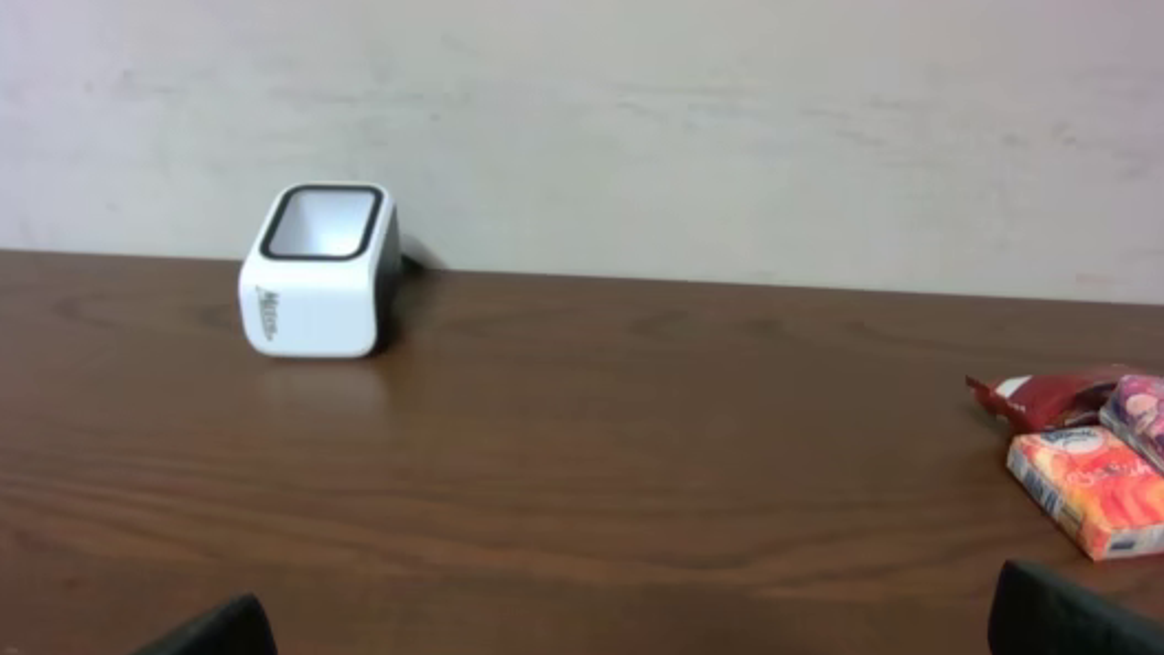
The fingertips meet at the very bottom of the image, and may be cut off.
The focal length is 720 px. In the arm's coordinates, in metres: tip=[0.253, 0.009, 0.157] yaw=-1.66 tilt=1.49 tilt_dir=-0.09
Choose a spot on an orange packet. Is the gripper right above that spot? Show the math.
Orange packet: at (1101, 490)
Where the gripper would land: below the image
Gap right in the image ≈ 0.244 m
Gap up in the image ≈ 0.217 m
Image right, in the arm's axes = (cos(yaw), sin(yaw)) = (cos(-1.66), sin(-1.66)) = (-0.089, -0.996)
Image up, in the arm's axes = (-sin(yaw), cos(yaw)) = (0.996, -0.089)
Move = gap right * image right + gap up * image up = 0.244 * (-0.089, -0.996) + 0.217 * (0.996, -0.089) = (0.194, -0.262) m
Target = tip + move = (0.253, 0.009) + (0.194, -0.262) = (0.447, -0.253) m
Length of the move = sqrt(0.194^2 + (-0.262)^2) = 0.326 m
Lined up (within 0.02 m)? 0.326 >= 0.02, so no
